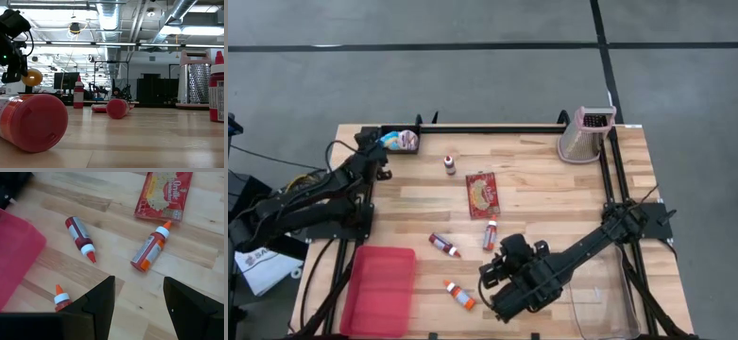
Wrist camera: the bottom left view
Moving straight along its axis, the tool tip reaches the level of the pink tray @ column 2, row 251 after 10.5 inches.
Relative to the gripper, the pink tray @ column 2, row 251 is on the left.
